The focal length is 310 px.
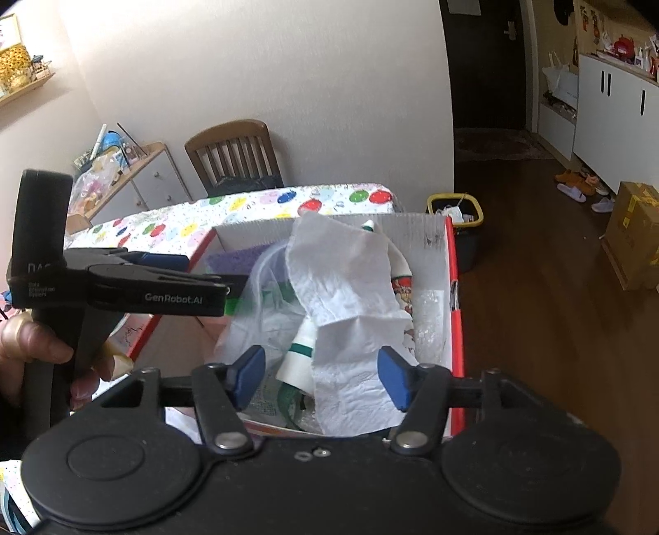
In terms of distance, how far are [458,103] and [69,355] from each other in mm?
2881

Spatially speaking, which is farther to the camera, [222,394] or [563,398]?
[563,398]

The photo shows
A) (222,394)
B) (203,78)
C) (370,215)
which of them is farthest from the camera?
(203,78)

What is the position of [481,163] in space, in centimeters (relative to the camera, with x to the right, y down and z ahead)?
(115.0, -85.3, 190.4)

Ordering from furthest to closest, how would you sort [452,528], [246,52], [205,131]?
1. [205,131]
2. [246,52]
3. [452,528]

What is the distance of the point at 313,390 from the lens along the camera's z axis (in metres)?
0.187

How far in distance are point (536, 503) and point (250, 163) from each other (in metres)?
1.377

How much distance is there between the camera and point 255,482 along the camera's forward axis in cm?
4.4

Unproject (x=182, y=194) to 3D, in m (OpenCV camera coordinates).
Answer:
(-0.698, -0.431, 1.369)

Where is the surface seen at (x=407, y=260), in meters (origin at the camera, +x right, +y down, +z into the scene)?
(0.091, -0.022, 0.322)

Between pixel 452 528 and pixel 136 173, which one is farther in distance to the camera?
pixel 136 173

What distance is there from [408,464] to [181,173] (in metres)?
1.585

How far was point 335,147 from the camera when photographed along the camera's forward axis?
1183mm

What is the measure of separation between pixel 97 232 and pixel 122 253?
29.77 inches

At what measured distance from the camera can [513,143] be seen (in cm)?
203.2

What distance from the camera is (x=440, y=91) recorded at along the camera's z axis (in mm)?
938

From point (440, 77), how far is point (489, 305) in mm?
924

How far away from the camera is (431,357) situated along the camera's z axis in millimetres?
282

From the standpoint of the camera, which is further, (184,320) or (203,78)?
(203,78)

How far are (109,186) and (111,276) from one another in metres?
1.139

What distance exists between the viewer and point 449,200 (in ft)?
4.048

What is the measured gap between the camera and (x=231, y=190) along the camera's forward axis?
1212 millimetres

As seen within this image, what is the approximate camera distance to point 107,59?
0.869 meters
